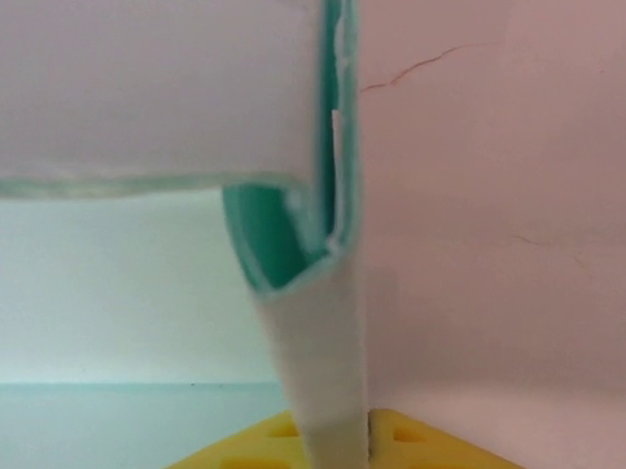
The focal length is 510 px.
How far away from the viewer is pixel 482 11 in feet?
0.55

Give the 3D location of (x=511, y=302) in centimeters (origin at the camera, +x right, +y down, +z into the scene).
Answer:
(5.8, 2.0, 14.6)

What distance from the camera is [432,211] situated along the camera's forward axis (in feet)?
0.51

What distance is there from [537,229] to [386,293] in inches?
1.93

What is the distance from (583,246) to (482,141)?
44 mm

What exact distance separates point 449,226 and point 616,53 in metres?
0.08

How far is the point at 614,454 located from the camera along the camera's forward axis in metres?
0.13

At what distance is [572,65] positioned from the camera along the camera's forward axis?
0.519 feet

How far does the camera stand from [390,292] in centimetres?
15.3

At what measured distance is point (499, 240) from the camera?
0.494 ft

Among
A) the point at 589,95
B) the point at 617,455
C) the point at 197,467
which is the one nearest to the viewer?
the point at 197,467

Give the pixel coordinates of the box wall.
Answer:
(126, 73)

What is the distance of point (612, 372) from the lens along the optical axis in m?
0.14

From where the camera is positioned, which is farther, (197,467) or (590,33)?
(590,33)

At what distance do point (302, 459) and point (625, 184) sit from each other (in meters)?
0.13

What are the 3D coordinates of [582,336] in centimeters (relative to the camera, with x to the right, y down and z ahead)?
(7.8, 2.9, 14.0)

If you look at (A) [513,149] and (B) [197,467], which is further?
(A) [513,149]

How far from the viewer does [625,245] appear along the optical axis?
0.471ft
